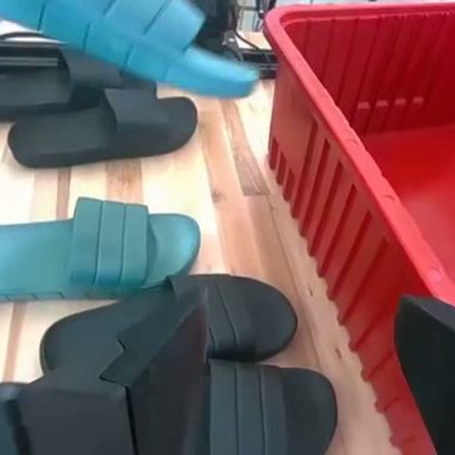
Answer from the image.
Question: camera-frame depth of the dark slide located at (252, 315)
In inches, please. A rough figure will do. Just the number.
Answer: 16

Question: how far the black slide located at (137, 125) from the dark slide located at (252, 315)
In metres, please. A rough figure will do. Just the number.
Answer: 0.30

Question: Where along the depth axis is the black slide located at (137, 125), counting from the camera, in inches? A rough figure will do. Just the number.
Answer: 21

